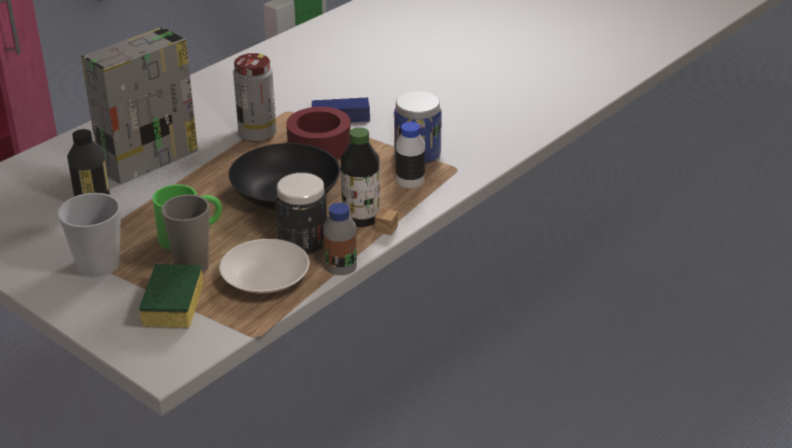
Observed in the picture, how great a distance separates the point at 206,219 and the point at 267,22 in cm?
157.1

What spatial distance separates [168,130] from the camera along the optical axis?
82.41 inches

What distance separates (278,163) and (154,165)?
212 mm

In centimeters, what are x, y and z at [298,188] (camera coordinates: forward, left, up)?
(186.2, 14.6, 5.4)

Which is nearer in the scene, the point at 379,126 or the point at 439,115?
the point at 439,115

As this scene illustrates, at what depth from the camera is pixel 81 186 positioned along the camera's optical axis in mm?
1982

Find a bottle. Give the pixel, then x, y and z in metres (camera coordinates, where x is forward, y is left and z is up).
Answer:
[340,241], at (1.823, 0.081, -0.025)

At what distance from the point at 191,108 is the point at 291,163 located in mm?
196

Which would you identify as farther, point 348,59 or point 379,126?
point 348,59

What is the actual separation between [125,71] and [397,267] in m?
1.20

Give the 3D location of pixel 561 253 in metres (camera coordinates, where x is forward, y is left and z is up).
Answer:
(3.092, -0.411, -0.073)

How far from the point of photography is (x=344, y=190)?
1.94 metres

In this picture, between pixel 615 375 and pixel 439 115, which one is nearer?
pixel 439 115

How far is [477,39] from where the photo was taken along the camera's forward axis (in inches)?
99.12

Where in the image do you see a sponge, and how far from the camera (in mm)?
(171, 296), 1761 mm

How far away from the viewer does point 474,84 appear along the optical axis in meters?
2.36

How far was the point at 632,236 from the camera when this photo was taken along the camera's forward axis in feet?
10.34

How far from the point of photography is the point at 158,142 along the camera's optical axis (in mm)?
2088

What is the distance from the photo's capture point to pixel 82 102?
375.0 cm
